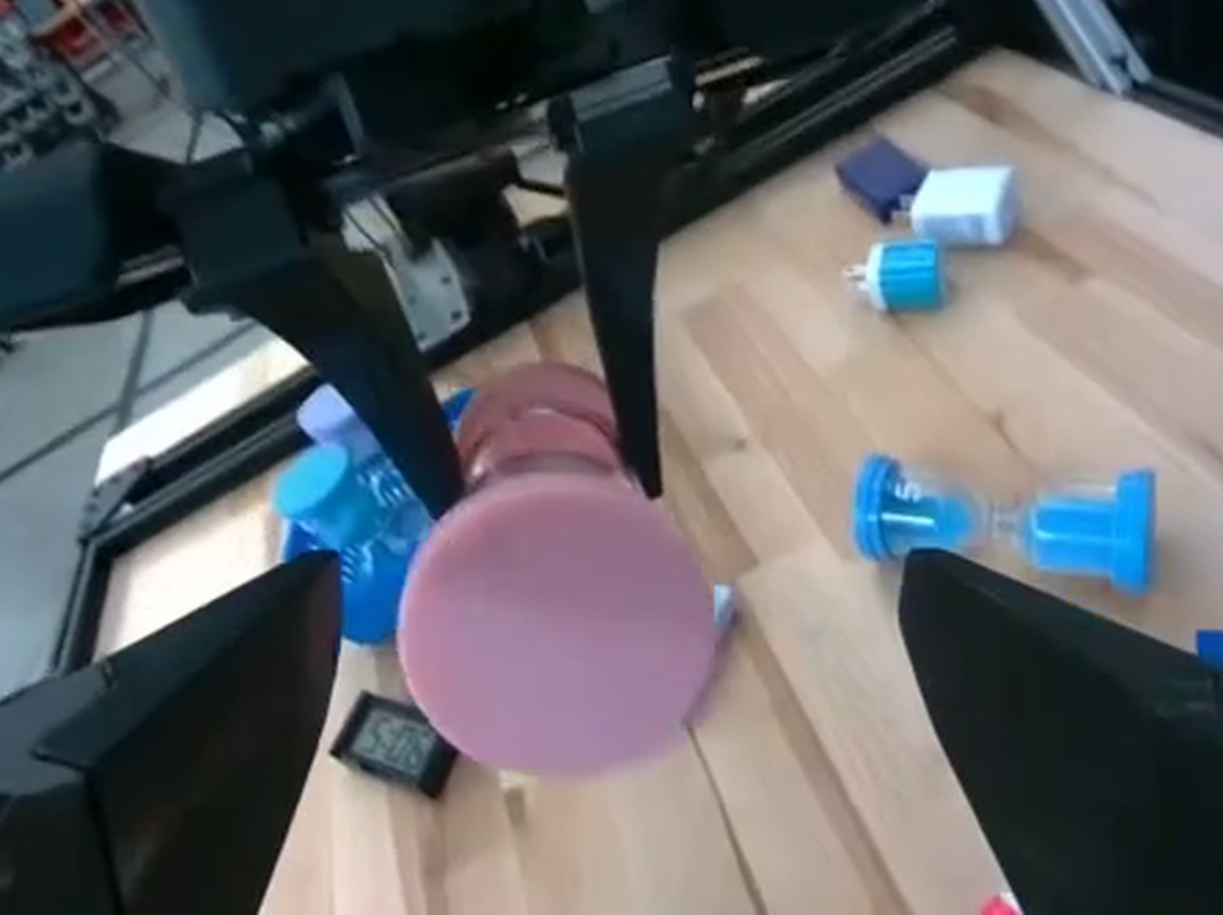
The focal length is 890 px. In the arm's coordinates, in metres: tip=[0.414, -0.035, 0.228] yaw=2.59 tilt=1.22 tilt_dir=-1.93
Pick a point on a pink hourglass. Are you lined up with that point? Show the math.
Pink hourglass: pixel (553, 625)
Spot straight below the gripper: (655, 618)
Offset right in the picture ≈ -0.014 m
Offset up in the picture ≈ 0.002 m
Picture right, in the arm's axes = (cos(yaw), sin(yaw)) = (cos(2.59), sin(2.59)) = (-0.852, 0.524)
Picture up, in the arm's axes = (-sin(yaw), cos(yaw)) = (-0.524, -0.852)
Move = offset right * picture right + offset up * picture up = -0.014 * (-0.852, 0.524) + 0.002 * (-0.524, -0.852) = (0.011, -0.009) m
New position = tip + move = (0.414, -0.035) + (0.011, -0.009) = (0.425, -0.044) m
Distance to move = sqrt(0.011^2 + (-0.009)^2) = 0.014 m
Lined up (within 0.02 m)? 0.014 < 0.02, so yes
